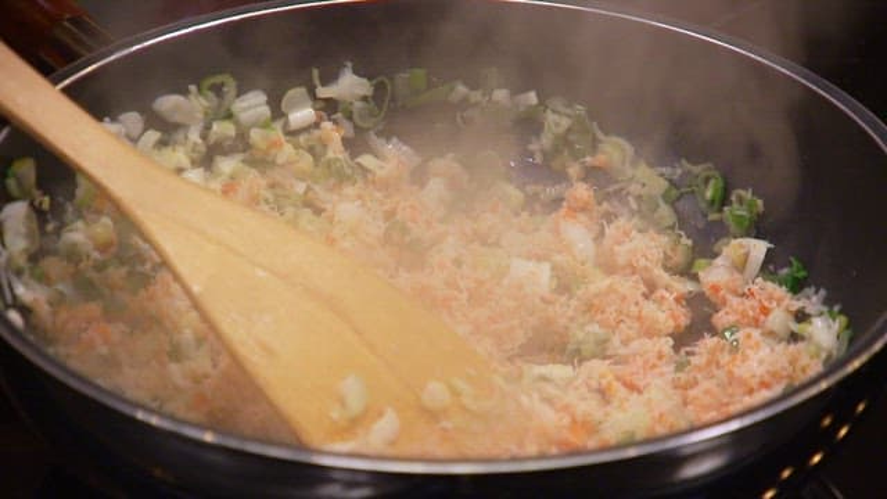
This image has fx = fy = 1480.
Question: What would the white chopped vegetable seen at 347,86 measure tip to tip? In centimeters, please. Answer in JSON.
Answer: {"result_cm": 1.9}

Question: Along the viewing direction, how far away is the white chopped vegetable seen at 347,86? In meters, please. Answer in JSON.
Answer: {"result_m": 0.502}

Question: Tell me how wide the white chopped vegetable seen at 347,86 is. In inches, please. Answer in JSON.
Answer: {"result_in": 0.5}

